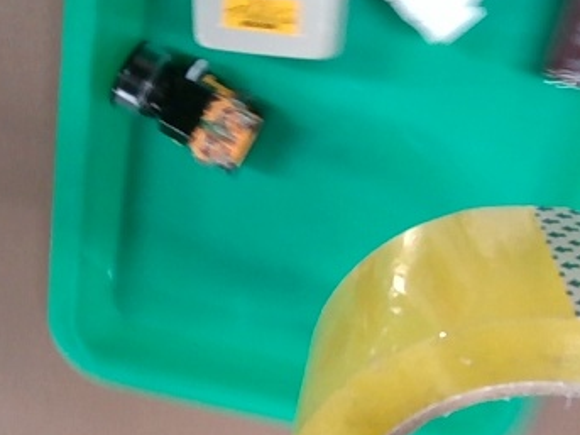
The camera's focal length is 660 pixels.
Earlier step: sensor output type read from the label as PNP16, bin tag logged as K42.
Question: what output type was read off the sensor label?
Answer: PNP16

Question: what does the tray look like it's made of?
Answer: It looks like smooth molded plastic.

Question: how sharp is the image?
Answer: Soft, with noticeable blur

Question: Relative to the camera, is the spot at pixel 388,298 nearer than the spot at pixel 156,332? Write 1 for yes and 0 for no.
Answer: 1

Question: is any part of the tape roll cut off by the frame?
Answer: Yes, the roll runs past the edge of the photo.

